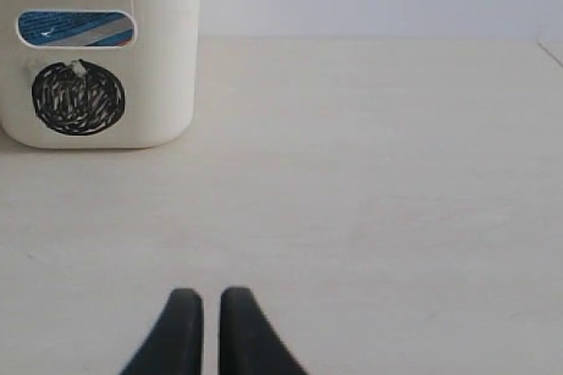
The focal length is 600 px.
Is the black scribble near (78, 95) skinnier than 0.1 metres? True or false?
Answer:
true
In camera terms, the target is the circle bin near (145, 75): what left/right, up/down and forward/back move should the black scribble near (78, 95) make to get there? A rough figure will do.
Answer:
0.05 metres right, 0.01 metres up and 0.01 metres back
